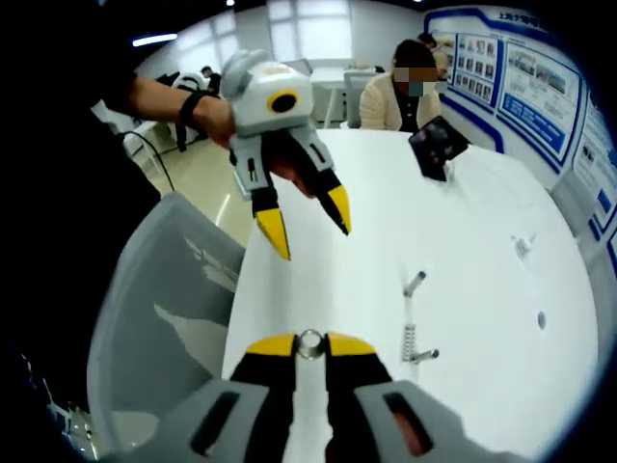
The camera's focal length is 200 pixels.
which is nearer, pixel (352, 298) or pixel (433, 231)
pixel (352, 298)
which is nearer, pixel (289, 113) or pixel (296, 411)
pixel (289, 113)
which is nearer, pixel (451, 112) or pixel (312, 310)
pixel (312, 310)
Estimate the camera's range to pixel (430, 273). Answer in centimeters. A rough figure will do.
28 centimeters
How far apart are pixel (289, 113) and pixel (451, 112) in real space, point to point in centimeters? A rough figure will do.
373 centimeters
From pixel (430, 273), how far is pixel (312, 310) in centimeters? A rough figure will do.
19 centimeters
